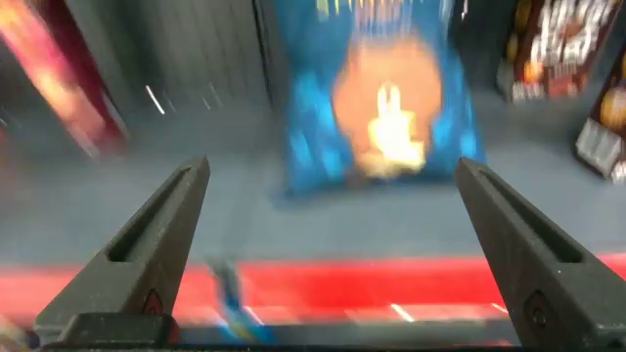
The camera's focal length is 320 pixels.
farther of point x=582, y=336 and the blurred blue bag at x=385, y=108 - The blurred blue bag at x=385, y=108
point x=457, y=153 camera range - 10.2 inches
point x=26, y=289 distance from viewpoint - 10.3 inches
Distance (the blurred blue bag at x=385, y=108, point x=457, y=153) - 2.8 inches
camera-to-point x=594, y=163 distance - 11.2 inches
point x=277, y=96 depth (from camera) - 18.0 inches
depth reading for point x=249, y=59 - 16.9 inches
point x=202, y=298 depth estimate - 10.1 inches
